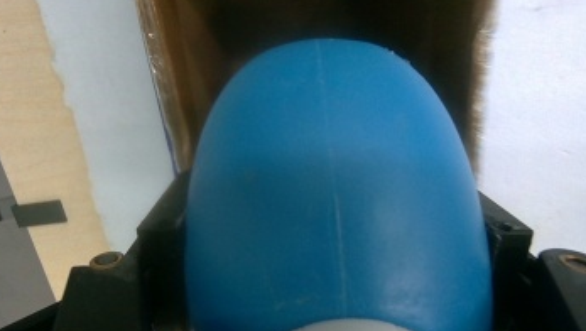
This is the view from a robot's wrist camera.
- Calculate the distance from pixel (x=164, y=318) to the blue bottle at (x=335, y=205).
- Straight line: 0.044 meters.
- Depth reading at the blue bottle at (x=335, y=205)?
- Approximately 0.066 meters.
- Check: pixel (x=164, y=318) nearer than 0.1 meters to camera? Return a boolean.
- true
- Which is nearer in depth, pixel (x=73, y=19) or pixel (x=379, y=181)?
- That would be pixel (x=379, y=181).
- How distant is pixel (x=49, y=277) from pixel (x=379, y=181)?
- About 0.379 meters apart.
